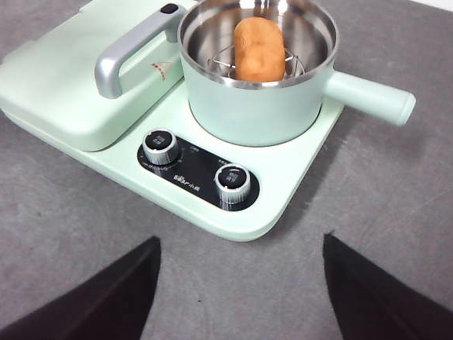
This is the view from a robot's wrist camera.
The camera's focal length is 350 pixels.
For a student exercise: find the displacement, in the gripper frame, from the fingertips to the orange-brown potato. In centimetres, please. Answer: 1.6 centimetres to the right, 5.7 centimetres up, 25.5 centimetres forward
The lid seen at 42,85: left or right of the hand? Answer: left
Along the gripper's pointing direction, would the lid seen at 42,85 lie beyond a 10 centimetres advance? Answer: yep
